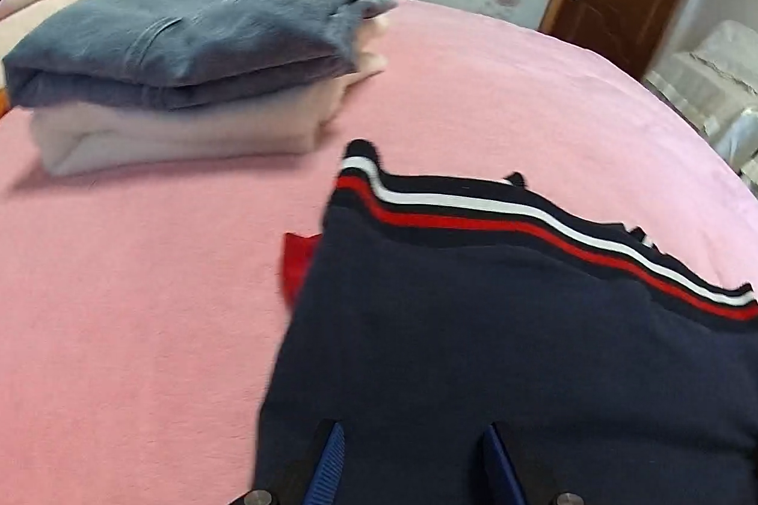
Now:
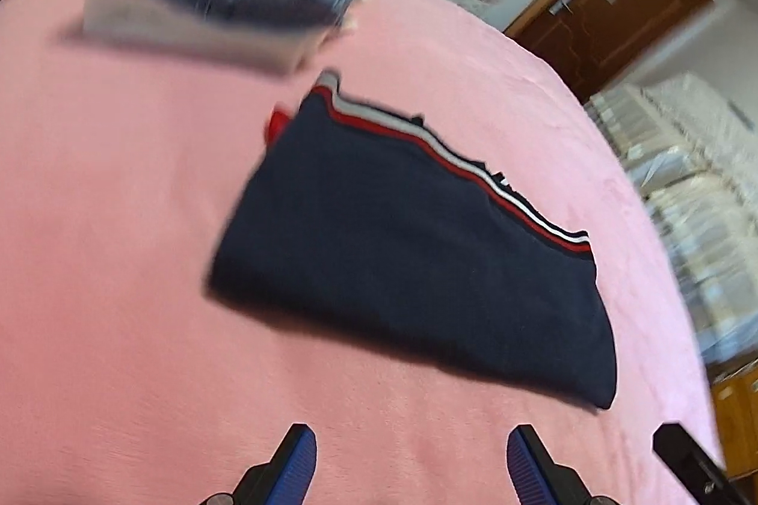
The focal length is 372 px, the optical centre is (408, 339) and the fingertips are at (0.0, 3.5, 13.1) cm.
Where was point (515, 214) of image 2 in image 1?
[677, 297]
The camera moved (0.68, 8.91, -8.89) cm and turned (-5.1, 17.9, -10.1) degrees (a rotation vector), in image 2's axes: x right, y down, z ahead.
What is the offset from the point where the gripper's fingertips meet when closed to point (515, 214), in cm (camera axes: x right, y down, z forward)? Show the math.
Same point in image 1: (677, 297)
Lens distortion: too large to triangulate
Depth by eye ≈ 30.2 cm
Right of the camera ≈ 9.3 cm
Down from the camera ≈ -10.9 cm
Offset = (right, down, depth) − fingertips = (9.3, -10.9, 30.2) − (0.0, 3.5, 13.1) = (9.3, -14.4, 17.1) cm
If I closed now, would that point be between the fingertips? no
